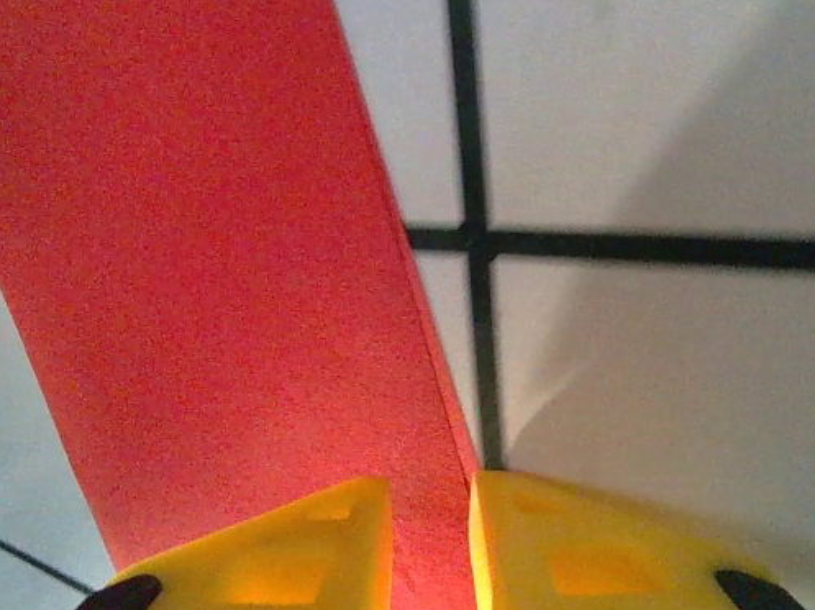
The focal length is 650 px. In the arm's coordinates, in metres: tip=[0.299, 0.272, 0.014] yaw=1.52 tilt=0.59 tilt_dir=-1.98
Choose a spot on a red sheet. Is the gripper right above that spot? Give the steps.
Red sheet: pixel (125, 41)
Spot straight below the gripper: (438, 502)
Error right in the image ≈ -0.054 m
Error up in the image ≈ 0.066 m
Image right, in the arm's axes = (cos(yaw), sin(yaw)) = (cos(1.52), sin(1.52)) = (0.051, 0.999)
Image up, in the arm's axes = (-sin(yaw), cos(yaw)) = (-0.999, 0.051)
Move = error right × image right + error up × image up = -0.054 × (0.051, 0.999) + 0.066 × (-0.999, 0.051) = (-0.069, -0.051) m
Goal = tip + move = (0.299, 0.272) + (-0.069, -0.051) = (0.230, 0.221) m
Distance to move = √((-0.069)² + (-0.051)²) = 0.086 m
Lined up (within 0.02 m)? 0.086 ≥ 0.02, so no
